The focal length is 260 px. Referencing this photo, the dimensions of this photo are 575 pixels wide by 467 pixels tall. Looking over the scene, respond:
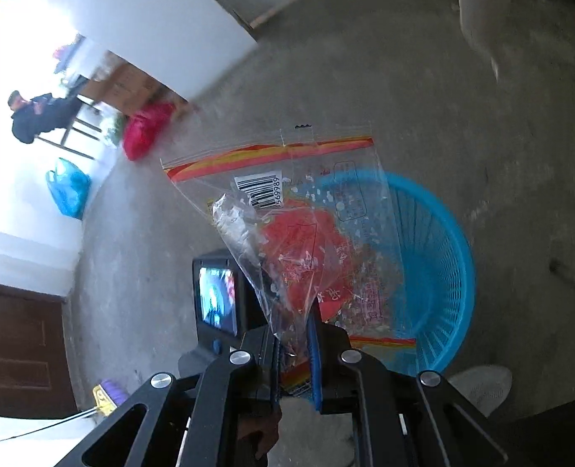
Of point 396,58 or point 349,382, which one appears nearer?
point 349,382

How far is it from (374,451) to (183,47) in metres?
1.135

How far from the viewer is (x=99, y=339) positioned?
103.0 cm

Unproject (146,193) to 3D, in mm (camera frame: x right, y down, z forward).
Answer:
(-604, -176, 982)

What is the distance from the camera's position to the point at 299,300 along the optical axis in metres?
0.105

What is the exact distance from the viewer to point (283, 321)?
0.100 meters

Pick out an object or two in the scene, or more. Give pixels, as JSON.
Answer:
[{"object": "white shoe", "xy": [482, 386]}]

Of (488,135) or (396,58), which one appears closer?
(488,135)

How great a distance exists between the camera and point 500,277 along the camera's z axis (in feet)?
1.069

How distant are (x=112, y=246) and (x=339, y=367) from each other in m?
1.349

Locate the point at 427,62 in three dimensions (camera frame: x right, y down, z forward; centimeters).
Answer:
(35.3, -44.5, 48.1)

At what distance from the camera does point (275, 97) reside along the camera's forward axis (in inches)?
27.94

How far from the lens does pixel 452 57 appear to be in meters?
0.445

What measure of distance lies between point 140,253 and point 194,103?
26.60 inches

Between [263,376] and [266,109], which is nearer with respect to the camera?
[263,376]

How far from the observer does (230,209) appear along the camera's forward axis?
117 millimetres

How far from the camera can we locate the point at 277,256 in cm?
11.0

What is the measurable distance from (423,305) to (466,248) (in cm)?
18.2
